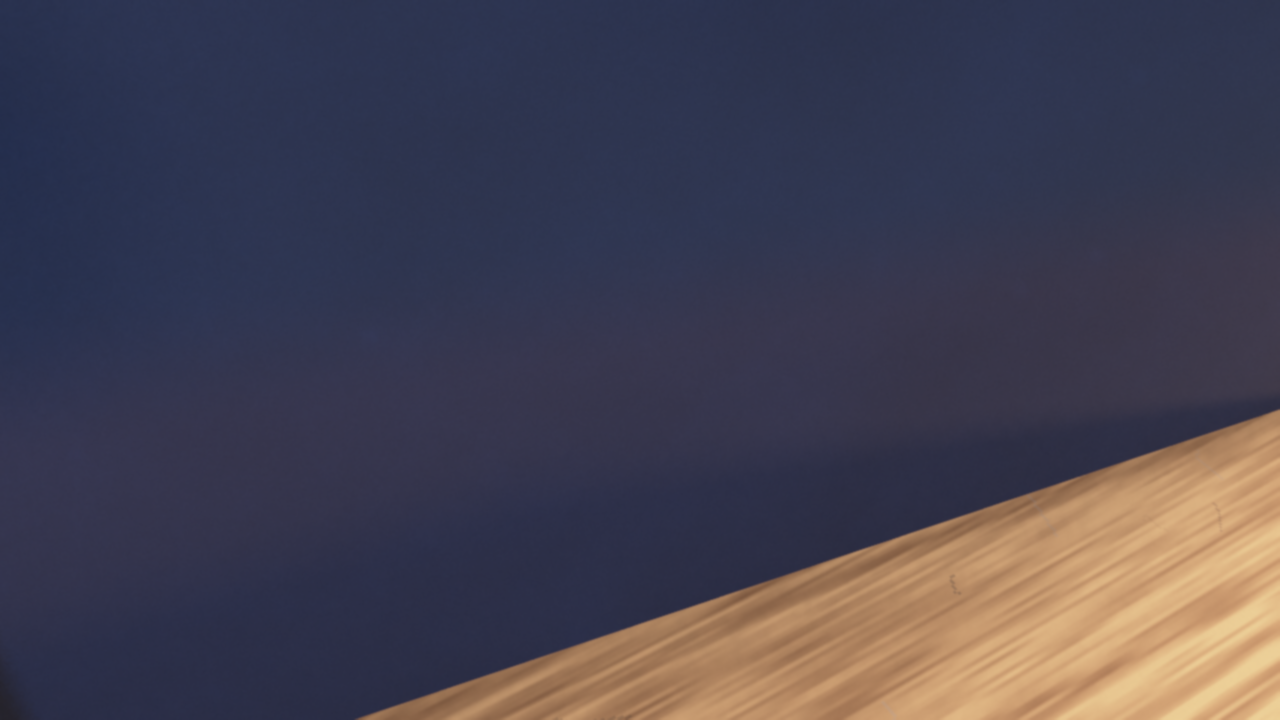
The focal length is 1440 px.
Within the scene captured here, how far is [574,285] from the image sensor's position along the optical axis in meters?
0.227

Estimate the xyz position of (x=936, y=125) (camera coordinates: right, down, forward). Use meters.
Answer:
(0.048, -0.038, 0.236)

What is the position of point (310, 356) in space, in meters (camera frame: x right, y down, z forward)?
(-0.049, -0.001, 0.214)

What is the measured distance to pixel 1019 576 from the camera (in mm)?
309

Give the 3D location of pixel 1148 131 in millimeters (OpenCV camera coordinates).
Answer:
(91, -41, 259)

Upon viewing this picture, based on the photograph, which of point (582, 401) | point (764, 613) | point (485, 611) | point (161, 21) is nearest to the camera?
point (161, 21)

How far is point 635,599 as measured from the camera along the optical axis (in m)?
0.291

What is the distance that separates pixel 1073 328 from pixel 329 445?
151 millimetres

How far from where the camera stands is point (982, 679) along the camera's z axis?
0.951ft

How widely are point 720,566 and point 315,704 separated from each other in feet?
0.276

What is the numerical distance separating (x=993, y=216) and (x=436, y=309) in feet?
0.338

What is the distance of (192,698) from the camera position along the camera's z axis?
10.04 inches

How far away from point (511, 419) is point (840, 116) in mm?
73

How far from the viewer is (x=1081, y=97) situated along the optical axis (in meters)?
0.246

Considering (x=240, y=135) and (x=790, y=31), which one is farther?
(x=790, y=31)

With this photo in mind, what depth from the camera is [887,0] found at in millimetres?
214

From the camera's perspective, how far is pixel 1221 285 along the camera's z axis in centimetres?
30.2

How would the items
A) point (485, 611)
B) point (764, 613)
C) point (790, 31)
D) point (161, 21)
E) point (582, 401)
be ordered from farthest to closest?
1. point (764, 613)
2. point (485, 611)
3. point (582, 401)
4. point (790, 31)
5. point (161, 21)

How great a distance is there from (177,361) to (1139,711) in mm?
196

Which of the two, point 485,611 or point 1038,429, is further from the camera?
point 1038,429

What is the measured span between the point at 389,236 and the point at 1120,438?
0.192m

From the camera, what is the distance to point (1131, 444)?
0.331 metres
